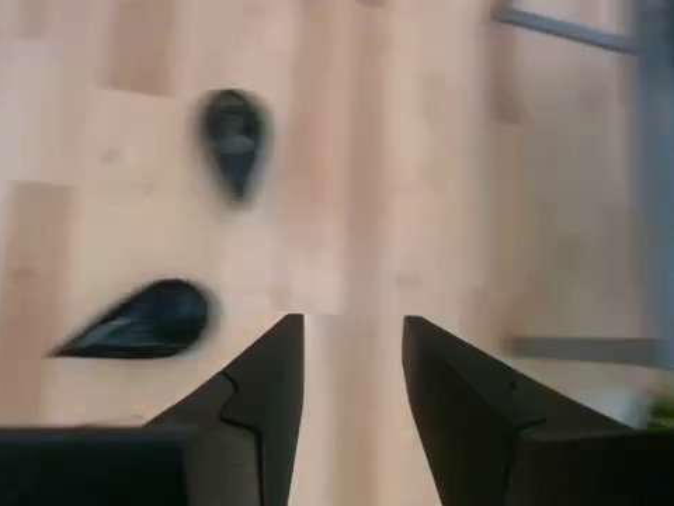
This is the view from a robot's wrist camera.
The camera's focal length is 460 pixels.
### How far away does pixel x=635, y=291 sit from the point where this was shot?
42.8 centimeters

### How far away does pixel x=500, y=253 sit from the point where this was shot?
39.1 centimeters

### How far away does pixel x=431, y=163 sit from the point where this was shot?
38.6 centimeters

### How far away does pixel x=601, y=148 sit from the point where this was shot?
44.6 centimeters

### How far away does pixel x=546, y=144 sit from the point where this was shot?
42.6 centimeters

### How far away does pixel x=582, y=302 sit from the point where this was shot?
40.8 centimeters

